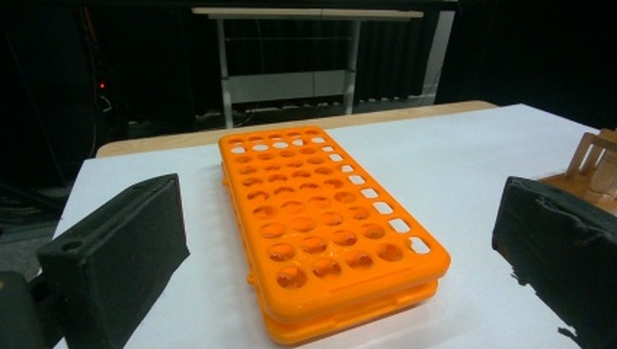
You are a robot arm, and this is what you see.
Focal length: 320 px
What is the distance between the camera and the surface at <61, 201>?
47 in, roughly.
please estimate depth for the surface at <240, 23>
About 71 in from the camera.
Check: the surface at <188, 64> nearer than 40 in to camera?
no
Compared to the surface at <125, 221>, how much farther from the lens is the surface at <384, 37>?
89 in farther.
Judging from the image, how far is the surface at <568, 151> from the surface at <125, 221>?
That's roughly 23 in.
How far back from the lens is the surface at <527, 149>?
I'd say 19 in.
